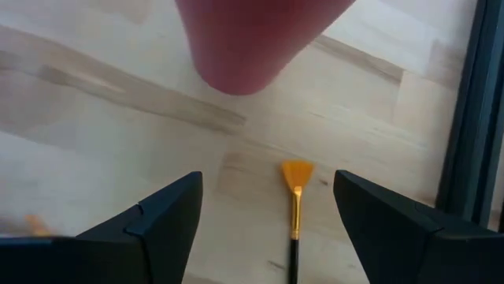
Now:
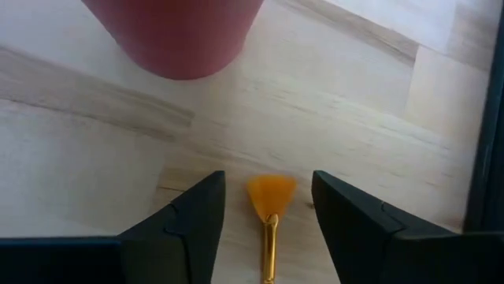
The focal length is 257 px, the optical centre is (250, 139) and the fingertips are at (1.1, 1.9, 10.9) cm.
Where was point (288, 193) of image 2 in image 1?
[308, 173]
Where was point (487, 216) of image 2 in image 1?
[452, 194]
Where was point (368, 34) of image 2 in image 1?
[365, 62]
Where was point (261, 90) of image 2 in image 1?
[292, 102]
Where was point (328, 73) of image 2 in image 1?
[337, 91]
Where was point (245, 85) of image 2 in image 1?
[280, 99]
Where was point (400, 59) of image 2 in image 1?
[389, 80]
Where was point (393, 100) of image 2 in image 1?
[383, 110]
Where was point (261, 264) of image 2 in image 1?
[290, 221]
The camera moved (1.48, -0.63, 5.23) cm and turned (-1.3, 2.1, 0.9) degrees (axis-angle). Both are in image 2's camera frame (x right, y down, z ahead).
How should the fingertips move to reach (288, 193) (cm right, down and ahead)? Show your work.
In image 1: (308, 173)
Lens distortion: small
Without the rotation = (308, 173) rotated by (1.3, -2.1, -0.9) degrees = (299, 166)
Shift in y = 166 − 193 = -27 px
Pixels from centre = 166 − 139 = 27 px
Depth = (focal length × move down − pixels from centre × move ahead) ÷ shift = (257 × (-0.63) − 27 × 5.23) ÷ (-27) = (-161.91 − 141.21) ÷ (-27) = -303.12 ÷ (-27) = 11.2 cm
Right of the camera = (x − centre x) × depth ÷ focal length = (288 − 250) × 11.2 ÷ 257 = 1.7 cm
Down from the camera = (y − centre y) × depth ÷ focal length = (193 − 139) × 11.2 ÷ 257 = 2.4 cm
Offset = (right, down, depth) − fingertips = (1.7, 2.4, 11.2) − (1.1, 1.9, 10.9) = (0.6, 0.5, 0.3) cm
Would closing now pinch that exact spot? yes
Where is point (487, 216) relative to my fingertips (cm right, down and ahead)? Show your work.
In image 1: (452, 194)
Lens distortion: small
Without the rotation = (452, 194) rotated by (1.3, -2.1, -0.9) degrees = (437, 184)
Shift in x = 437 − 487 = -50 px
Pixels from centre = 437 − 250 = 187 px
Depth = (focal length × move right − pixels from centre × move ahead) ÷ shift = (257 × 1.48 − 187 × 5.23) ÷ (-50) = (380.36 − 978.01) ÷ (-50) = -597.65 ÷ (-50) = 12.0 cm
Right of the camera = (x − centre x) × depth ÷ focal length = (487 − 250) × 12.0 ÷ 257 = 11.1 cm
Down from the camera = (y − centre y) × depth ÷ focal length = (216 − 139) × 12.0 ÷ 257 = 3.6 cm
Offset = (right, down, depth) − fingertips = (11.1, 3.6, 12.0) − (1.1, 1.9, 10.9) = (10.0, 1.7, 1.1) cm
Would closing now pinch that exact spot? no
